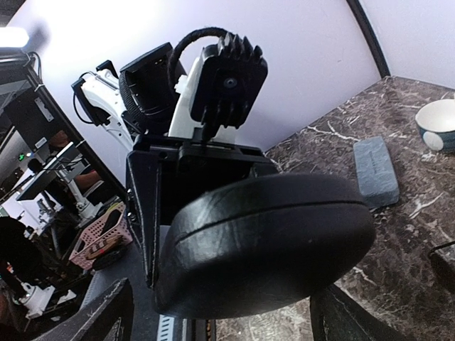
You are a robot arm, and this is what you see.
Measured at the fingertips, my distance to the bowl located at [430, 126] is 422mm.
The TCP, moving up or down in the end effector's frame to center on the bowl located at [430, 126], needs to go 27mm up.
